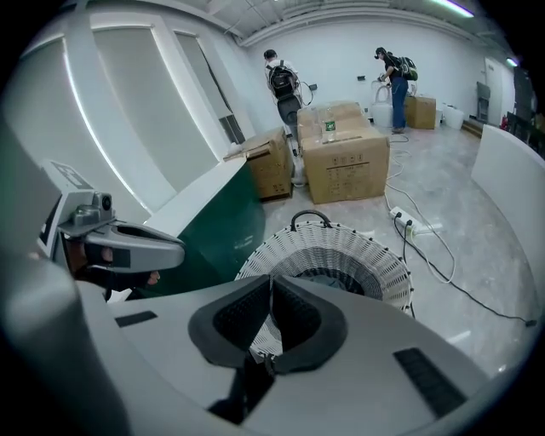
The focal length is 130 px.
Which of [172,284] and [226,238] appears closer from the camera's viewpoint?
[172,284]

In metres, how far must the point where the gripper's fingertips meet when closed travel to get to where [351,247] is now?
0.34

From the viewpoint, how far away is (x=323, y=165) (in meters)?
0.74

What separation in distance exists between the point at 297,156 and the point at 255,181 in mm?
1079

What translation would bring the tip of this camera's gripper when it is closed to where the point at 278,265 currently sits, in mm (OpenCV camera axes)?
(19, 145, 364)

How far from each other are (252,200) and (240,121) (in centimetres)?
172.9

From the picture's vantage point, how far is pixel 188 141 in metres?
1.05

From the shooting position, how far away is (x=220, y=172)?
0.97m

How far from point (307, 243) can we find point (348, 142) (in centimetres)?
61.6

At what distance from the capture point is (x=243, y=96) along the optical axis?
5.122ft

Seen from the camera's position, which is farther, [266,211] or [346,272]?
[266,211]

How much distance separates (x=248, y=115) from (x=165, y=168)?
1489mm

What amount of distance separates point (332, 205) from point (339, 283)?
579mm

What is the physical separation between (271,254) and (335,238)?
215 millimetres

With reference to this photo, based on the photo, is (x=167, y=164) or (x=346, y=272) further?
(x=167, y=164)

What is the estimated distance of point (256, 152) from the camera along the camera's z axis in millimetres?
869

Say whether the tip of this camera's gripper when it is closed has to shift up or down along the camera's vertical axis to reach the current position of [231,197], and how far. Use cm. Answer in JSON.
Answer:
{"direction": "up", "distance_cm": 11.9}

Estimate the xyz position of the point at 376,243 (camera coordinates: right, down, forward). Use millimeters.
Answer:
(242, 71, 255)

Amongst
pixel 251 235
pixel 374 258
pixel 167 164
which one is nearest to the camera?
pixel 374 258

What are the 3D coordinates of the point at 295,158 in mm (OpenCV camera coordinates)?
(301, -784, 1756)

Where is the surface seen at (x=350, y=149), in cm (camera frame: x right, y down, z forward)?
(43.2, -36.7, 63.3)

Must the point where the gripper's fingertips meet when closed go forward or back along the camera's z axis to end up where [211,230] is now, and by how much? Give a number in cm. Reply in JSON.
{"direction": "forward", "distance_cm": 28.6}

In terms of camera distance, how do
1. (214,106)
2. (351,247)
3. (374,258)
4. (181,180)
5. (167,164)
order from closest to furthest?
(374,258)
(351,247)
(167,164)
(181,180)
(214,106)

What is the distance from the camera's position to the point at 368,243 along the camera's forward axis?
0.915 ft

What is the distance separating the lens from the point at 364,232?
674 millimetres

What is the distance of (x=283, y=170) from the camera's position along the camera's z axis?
1.00 metres

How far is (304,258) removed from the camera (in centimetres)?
50.3
